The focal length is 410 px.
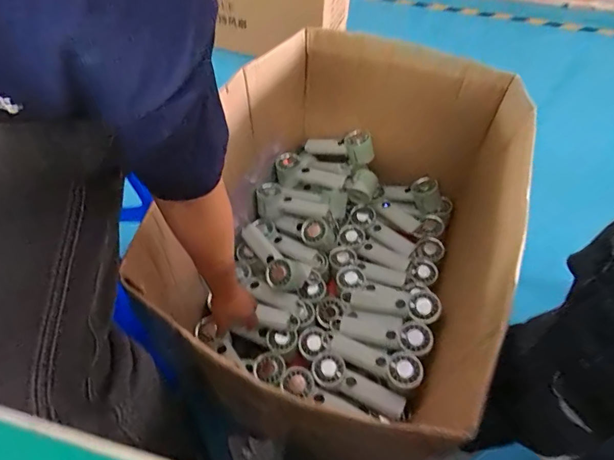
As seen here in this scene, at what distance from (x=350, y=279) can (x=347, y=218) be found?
178mm

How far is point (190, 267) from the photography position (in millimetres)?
713

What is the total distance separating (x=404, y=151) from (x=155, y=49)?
35.19 inches

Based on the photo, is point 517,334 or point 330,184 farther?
point 330,184

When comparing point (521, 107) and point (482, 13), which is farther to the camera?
point (482, 13)

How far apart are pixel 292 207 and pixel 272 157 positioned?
14.9cm

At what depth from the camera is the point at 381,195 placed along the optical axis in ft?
3.309

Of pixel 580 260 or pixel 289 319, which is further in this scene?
pixel 289 319

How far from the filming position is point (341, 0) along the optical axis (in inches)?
58.98

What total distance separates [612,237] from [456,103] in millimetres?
647

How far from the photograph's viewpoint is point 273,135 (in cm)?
102.2

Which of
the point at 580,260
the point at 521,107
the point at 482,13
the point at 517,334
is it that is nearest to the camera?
the point at 580,260

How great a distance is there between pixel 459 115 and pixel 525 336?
0.612 m

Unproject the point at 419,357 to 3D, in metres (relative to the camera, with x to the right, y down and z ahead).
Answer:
(0.206, 0.236, 0.758)

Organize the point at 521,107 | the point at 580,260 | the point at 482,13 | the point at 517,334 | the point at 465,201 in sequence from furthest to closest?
the point at 482,13 → the point at 465,201 → the point at 521,107 → the point at 517,334 → the point at 580,260

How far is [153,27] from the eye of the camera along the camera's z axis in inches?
9.05

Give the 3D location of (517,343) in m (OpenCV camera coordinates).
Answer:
(0.236, 0.128, 0.467)

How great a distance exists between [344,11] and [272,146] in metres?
0.911

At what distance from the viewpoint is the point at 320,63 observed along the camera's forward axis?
0.898 meters

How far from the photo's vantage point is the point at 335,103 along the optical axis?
1032mm

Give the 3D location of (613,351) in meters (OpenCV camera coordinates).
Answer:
(0.239, 0.095, 0.327)

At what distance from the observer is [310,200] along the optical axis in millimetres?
960

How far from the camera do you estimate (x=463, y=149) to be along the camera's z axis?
959 mm
